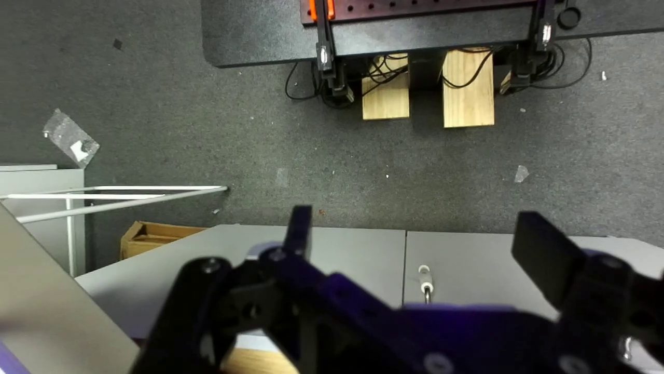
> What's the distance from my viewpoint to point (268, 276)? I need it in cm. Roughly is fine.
Roughly 11 cm.
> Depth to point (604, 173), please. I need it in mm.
Roughly 928 mm.
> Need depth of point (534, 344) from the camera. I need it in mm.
Roughly 84 mm.
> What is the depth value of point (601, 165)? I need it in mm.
Roughly 929 mm.
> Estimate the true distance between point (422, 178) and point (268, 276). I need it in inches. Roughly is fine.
Roughly 37 in.
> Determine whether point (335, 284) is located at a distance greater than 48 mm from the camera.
Yes.
